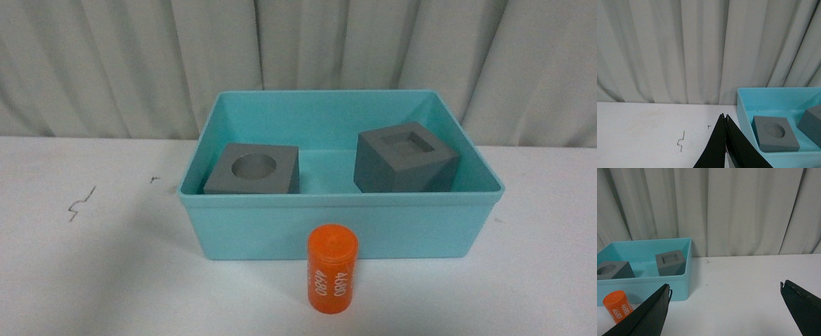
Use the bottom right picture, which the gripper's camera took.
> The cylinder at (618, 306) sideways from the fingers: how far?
220 millimetres left
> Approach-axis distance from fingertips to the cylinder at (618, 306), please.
Approx. 139 millimetres
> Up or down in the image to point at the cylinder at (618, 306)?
Down
